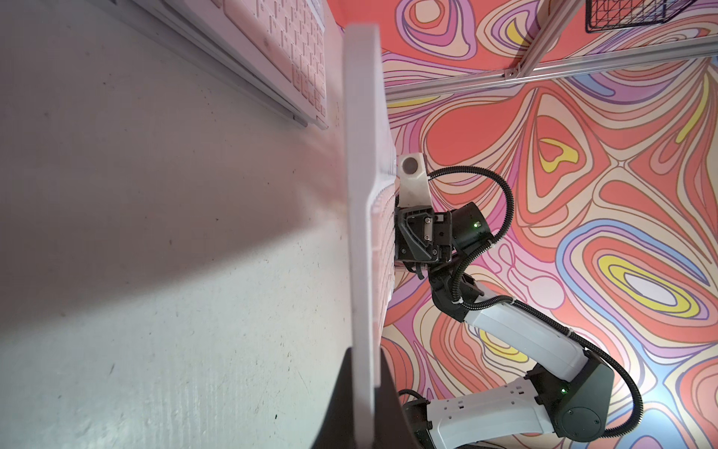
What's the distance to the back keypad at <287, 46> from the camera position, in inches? about 8.7 in
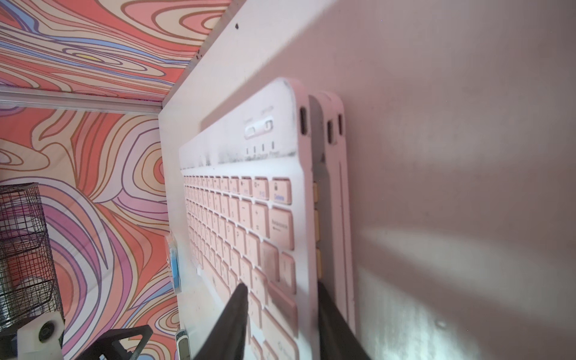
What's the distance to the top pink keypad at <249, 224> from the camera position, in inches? about 4.5 in
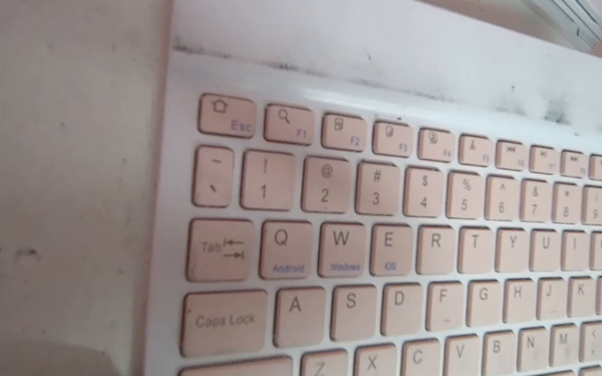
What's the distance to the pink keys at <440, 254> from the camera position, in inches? about 5.2 in
